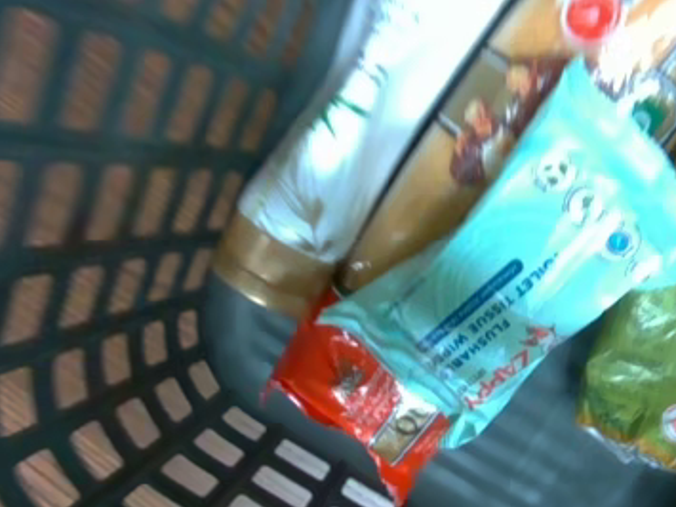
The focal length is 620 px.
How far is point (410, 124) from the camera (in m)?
0.231
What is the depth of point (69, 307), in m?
0.205
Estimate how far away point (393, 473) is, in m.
0.274
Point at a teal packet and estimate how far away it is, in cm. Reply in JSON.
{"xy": [585, 231], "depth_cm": 20.2}
